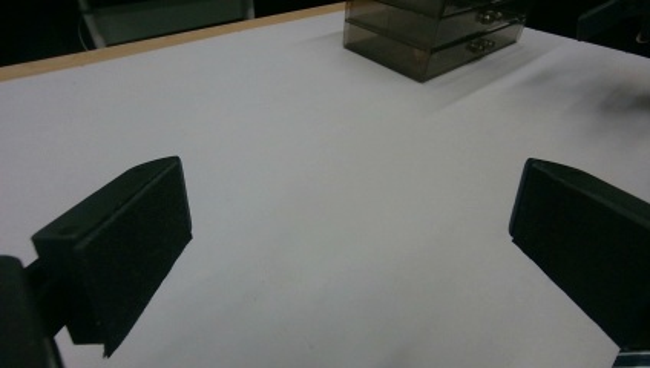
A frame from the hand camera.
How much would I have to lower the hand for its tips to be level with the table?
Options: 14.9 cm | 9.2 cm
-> 9.2 cm
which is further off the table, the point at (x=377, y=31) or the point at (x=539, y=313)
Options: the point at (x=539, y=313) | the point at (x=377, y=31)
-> the point at (x=377, y=31)
